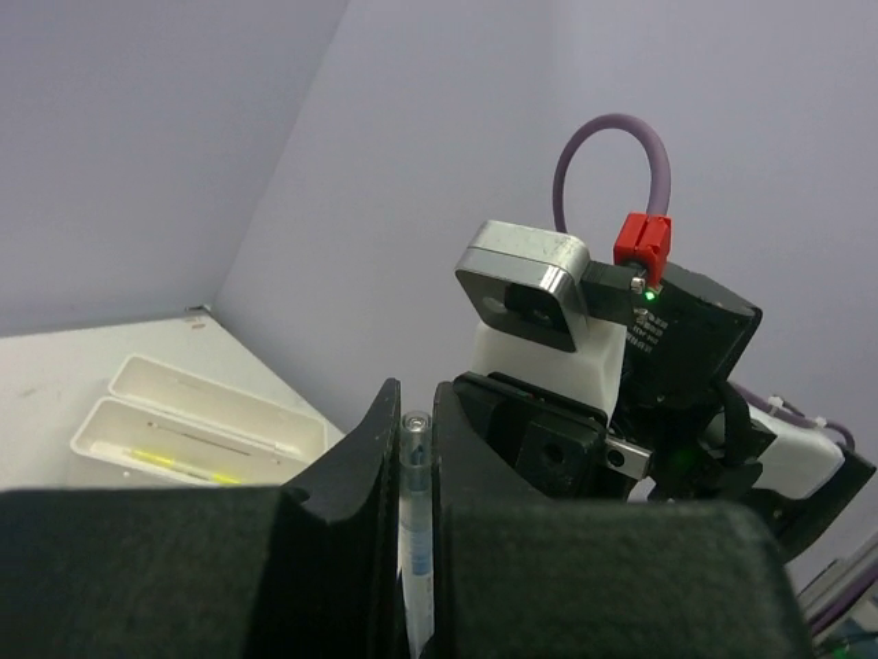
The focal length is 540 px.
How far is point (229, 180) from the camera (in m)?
0.866
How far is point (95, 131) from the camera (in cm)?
63.9
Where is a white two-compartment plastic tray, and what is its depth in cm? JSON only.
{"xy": [169, 426], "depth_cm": 61.4}
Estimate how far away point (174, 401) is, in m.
0.702
